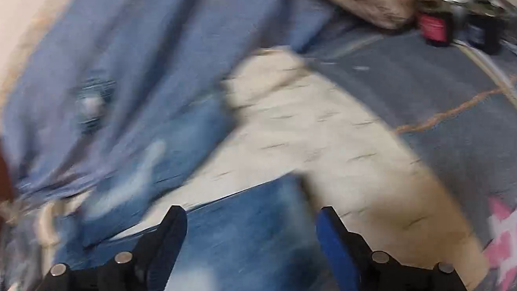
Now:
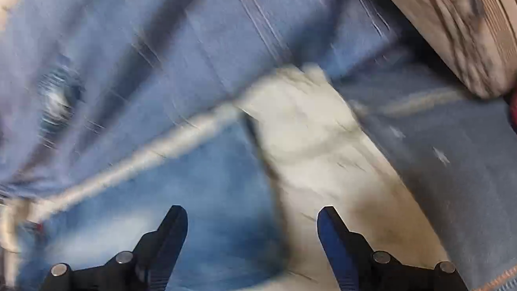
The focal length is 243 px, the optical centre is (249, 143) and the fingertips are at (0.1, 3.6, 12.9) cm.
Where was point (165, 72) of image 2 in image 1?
[179, 66]
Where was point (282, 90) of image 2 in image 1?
[257, 60]
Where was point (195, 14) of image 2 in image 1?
[194, 24]
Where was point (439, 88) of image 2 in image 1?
[367, 36]
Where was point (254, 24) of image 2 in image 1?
[235, 24]
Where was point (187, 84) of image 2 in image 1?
[195, 71]
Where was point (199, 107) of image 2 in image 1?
[206, 84]
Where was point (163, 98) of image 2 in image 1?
[179, 84]
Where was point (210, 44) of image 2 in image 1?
[209, 42]
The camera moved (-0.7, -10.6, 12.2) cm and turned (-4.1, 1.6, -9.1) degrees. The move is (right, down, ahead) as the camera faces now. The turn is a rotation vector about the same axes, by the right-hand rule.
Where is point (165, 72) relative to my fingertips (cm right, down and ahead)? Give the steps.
Same point in image 1: (179, 66)
Lens distortion: too large to triangulate
Estimated depth ~ 30.7 cm
Right of the camera ~ -11.4 cm
Down from the camera ~ -9.6 cm
From the fingertips = (right, down, depth) - fingertips = (-11.4, -9.6, 30.7) - (0.1, 3.6, 12.9) = (-11.5, -13.2, 17.8) cm
Between the fingers? no
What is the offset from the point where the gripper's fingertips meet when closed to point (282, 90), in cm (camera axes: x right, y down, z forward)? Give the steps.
Same point in image 1: (257, 60)
Lens distortion: too large to triangulate
Estimated depth ~ 25.9 cm
Right of the camera ~ 3.7 cm
Down from the camera ~ -5.7 cm
From the fingertips = (right, down, depth) - fingertips = (3.7, -5.7, 25.9) - (0.1, 3.6, 12.9) = (3.6, -9.3, 13.0) cm
Between the fingers? no
